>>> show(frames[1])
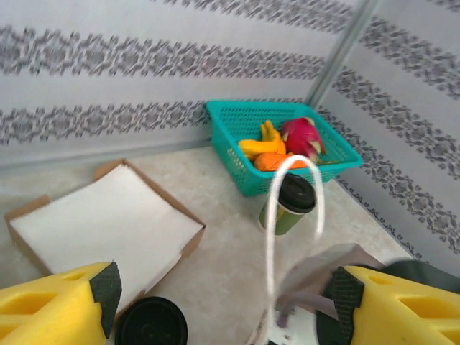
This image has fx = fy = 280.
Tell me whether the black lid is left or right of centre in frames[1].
left
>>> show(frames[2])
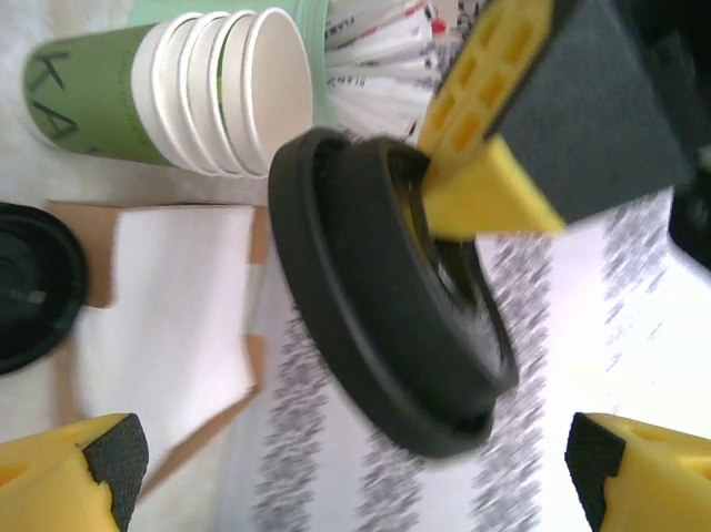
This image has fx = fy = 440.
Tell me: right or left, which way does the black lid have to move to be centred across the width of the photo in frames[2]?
right
